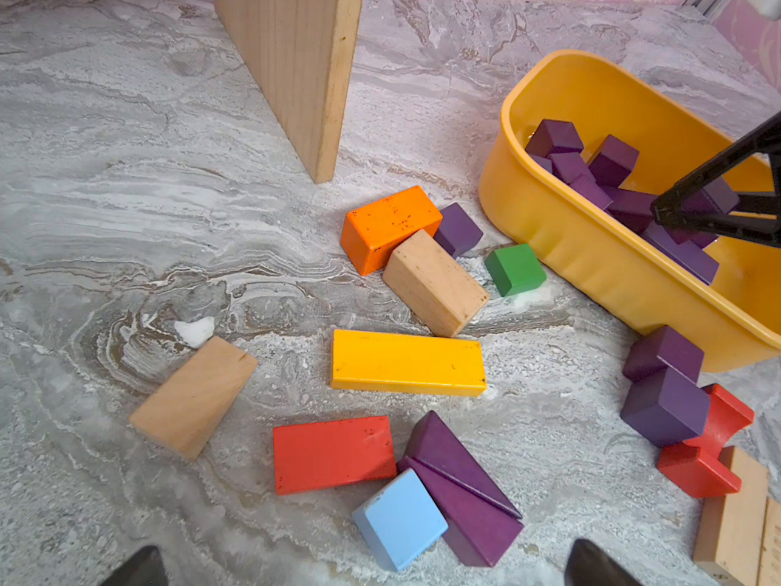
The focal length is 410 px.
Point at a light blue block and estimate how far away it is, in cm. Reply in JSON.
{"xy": [402, 524], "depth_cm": 18.3}
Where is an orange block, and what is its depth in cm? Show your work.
Location: (378, 225)
Edges: (346, 252), (429, 199)
Apparent span = sqrt((429 - 346)^2 + (252 - 199)^2) = 98 px
Actual span: about 6.4 cm
Distance = focal length * actual span / apparent span = 410 * 6.4 / 98 = 26.8 cm
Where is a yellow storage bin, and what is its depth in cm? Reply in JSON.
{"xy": [770, 309], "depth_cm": 29.9}
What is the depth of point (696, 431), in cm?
23.6
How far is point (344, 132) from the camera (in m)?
0.324
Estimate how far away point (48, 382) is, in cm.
20.5
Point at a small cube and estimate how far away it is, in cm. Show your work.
Location: (512, 263)
Edges: (504, 247), (526, 291)
Apparent span = sqrt((526 - 504)^2 + (291 - 247)^2) = 49 px
Actual span: about 3.2 cm
Distance = focal length * actual span / apparent span = 410 * 3.2 / 49 = 26.8 cm
